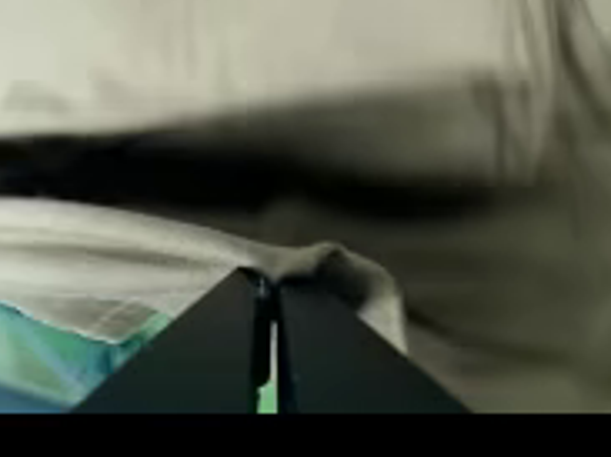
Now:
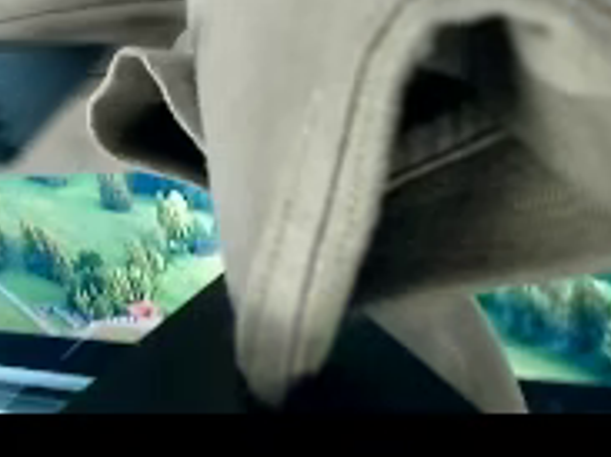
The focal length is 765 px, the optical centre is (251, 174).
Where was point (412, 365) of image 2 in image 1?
on the gripper
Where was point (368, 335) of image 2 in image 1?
on the gripper
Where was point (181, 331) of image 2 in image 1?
on the gripper
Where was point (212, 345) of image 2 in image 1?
on the gripper
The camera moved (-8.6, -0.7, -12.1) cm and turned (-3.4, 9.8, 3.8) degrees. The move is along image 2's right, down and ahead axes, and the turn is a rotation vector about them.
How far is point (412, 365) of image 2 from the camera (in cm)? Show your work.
Match in image 1: it moves with the camera, so can't triangulate
Depth by eye ≈ 11.2 cm
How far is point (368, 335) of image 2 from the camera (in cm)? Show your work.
Match in image 1: it moves with the camera, so can't triangulate
Depth by eye ≈ 12.2 cm
